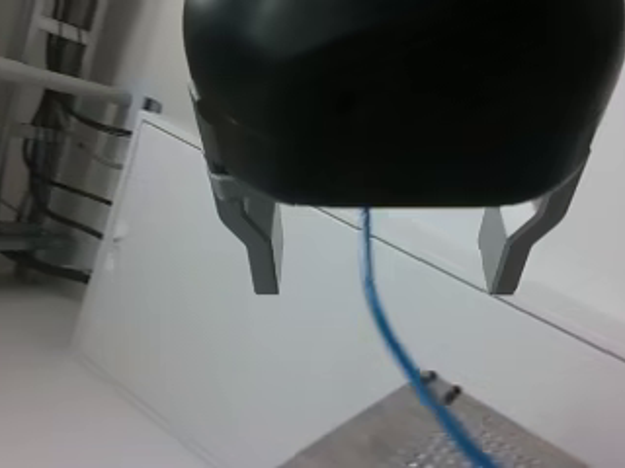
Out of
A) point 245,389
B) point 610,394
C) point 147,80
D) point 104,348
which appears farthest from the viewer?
point 147,80

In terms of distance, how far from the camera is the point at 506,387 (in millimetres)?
1074

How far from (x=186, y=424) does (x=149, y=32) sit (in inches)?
44.81

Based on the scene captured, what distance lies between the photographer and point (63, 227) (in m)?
1.95

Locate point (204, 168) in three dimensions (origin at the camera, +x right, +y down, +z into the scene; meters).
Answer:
(-0.256, -0.154, 1.424)

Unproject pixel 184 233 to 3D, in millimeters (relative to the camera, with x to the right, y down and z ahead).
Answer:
(-310, -2, 1460)

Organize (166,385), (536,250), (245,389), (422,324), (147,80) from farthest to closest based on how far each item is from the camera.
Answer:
(147,80) > (166,385) > (245,389) > (536,250) > (422,324)

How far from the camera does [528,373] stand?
1.05m

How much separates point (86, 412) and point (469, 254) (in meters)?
0.98

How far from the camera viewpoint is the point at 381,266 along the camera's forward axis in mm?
1191

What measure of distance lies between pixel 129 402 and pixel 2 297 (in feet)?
1.93

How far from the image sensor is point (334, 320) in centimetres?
124.1

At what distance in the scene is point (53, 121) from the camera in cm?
181.0

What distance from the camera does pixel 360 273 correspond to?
3.961 ft

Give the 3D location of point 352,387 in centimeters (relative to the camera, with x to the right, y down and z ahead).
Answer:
(8.3, 32.0, 122.5)

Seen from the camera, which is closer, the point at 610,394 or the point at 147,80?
the point at 610,394

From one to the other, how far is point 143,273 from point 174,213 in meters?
0.19

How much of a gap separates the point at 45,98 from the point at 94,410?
2.940 ft

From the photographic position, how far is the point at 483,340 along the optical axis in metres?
1.09

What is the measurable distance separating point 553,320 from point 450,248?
275 millimetres

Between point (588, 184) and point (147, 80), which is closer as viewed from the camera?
point (588, 184)

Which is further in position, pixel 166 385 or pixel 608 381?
pixel 166 385

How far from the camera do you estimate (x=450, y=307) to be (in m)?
1.12
